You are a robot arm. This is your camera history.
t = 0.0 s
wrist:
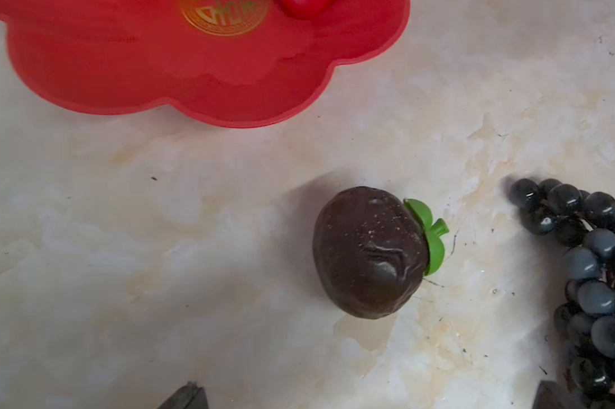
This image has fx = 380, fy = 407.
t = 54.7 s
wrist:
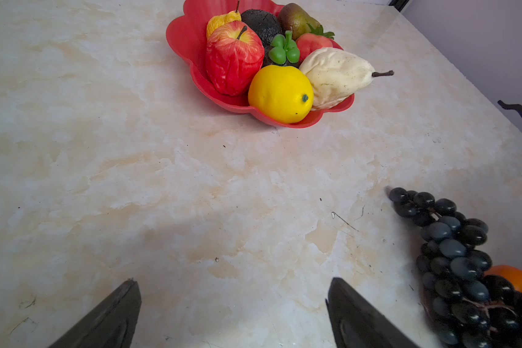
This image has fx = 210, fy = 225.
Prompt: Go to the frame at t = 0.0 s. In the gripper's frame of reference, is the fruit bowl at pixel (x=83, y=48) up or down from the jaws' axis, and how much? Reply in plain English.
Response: The gripper-frame vertical offset from the gripper line to the fruit bowl at pixel (x=83, y=48) comes out to 0.06 meters up.

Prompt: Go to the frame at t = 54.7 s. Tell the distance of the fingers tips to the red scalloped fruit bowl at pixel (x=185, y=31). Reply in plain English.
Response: The red scalloped fruit bowl at pixel (x=185, y=31) is located 0.28 meters from the end effector's fingertips.

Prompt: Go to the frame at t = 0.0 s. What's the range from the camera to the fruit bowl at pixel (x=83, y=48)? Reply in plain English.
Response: The estimated depth of the fruit bowl at pixel (x=83, y=48) from the camera is 0.21 meters.

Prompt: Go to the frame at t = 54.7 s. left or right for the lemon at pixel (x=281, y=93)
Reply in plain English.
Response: Relative to my fingers, the lemon at pixel (x=281, y=93) is on my right.

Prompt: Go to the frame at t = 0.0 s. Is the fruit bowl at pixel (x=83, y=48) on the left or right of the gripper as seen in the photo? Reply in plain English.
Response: The side of the gripper that the fruit bowl at pixel (x=83, y=48) is on is the left.

